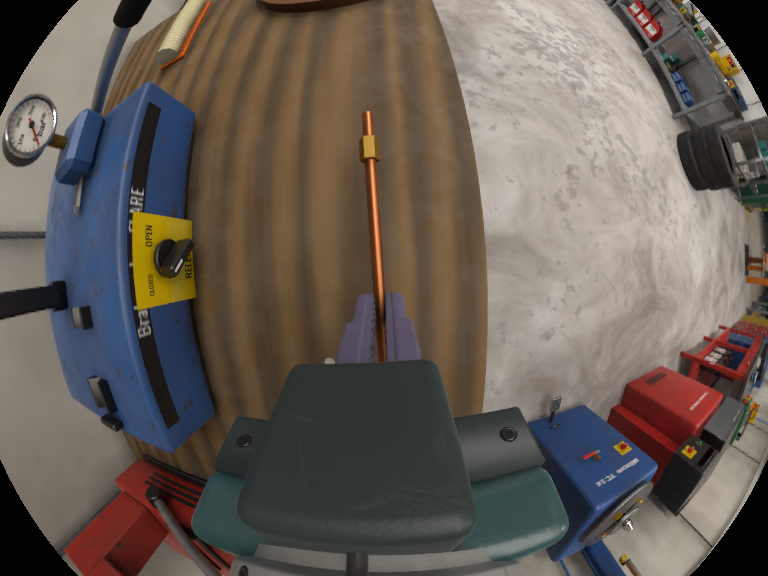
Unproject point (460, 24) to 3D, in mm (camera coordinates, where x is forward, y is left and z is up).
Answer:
(926, -486, 1675)

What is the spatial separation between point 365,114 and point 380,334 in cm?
15.2

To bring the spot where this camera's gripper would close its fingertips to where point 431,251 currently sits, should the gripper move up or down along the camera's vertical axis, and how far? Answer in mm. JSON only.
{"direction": "up", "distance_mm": 43}

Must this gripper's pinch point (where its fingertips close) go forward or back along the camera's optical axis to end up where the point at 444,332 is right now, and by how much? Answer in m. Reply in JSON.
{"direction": "forward", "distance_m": 0.055}

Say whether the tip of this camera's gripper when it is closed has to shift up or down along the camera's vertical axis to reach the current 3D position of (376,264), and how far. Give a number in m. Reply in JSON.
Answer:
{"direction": "up", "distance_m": 0.026}

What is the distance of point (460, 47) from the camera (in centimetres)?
95.4

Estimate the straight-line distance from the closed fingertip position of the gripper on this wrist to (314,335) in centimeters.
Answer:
9.0

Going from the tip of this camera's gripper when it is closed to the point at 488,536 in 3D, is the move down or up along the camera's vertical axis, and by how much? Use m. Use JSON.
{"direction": "down", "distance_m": 0.034}

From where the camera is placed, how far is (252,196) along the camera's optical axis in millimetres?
212

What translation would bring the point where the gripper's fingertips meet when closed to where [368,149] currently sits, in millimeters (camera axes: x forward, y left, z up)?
(-20, 8, 101)

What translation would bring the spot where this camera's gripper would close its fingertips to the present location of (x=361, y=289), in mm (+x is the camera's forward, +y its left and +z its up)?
(52, 17, 10)

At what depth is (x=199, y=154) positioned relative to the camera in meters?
0.206

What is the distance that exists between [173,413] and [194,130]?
1.026ft

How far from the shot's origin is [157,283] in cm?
16.6

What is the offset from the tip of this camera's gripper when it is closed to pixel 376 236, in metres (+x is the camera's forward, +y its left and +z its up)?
(-0.011, 0.002, 0.043)

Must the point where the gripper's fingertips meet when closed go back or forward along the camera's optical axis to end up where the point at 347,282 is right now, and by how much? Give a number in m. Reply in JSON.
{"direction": "forward", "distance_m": 0.051}

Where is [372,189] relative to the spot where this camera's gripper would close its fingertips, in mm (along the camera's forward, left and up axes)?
(-15, 5, 74)

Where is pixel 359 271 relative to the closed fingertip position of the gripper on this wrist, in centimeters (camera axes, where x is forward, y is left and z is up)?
(5.0, 1.9, 2.5)

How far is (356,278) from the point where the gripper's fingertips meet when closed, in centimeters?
5.8
